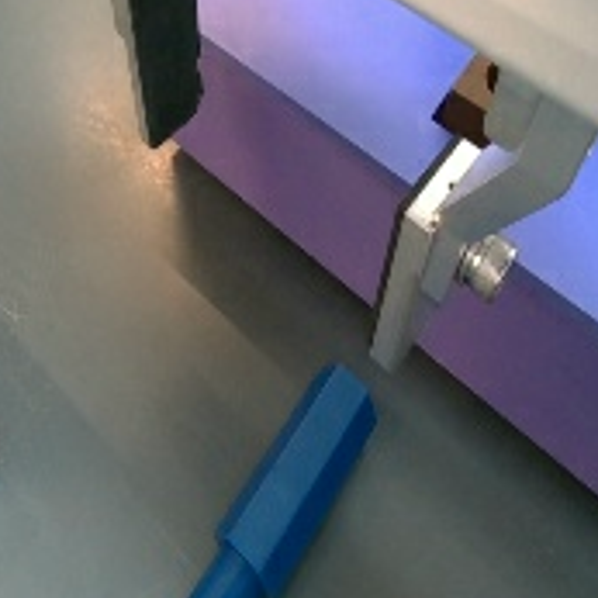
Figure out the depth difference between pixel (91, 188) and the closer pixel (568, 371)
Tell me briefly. Roughly 2.3 in farther from the camera.
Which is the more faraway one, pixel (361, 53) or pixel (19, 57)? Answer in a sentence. That's pixel (19, 57).
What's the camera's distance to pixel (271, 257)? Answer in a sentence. That's 8.4 in.
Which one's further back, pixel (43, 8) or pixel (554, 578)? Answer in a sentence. Pixel (43, 8) is deeper.
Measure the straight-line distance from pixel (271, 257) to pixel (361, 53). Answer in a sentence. I'd say 2.6 in.
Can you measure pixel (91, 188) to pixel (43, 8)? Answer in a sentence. It's about 4.0 in.
